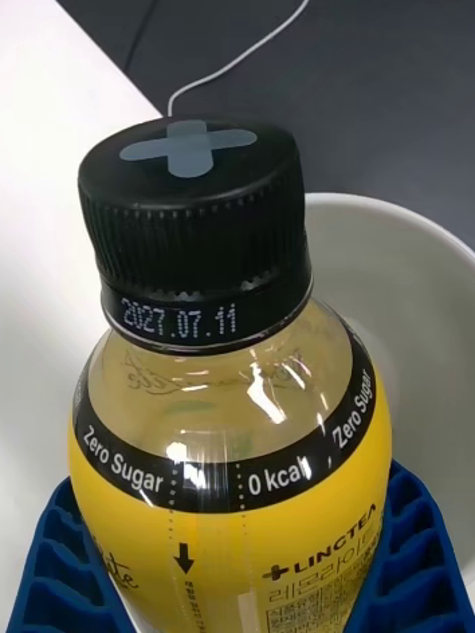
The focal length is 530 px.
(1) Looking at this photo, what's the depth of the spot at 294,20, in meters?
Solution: The spot at 294,20 sits about 1.356 meters away.
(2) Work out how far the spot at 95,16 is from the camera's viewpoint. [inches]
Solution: Looks like 57.1 inches.
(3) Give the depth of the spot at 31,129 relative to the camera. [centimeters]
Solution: Approximately 56.2 centimeters.
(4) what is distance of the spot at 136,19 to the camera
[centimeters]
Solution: About 142.7 centimeters.
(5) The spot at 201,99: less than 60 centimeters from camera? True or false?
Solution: False.
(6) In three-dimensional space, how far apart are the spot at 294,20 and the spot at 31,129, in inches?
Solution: My estimate is 41.4 inches.
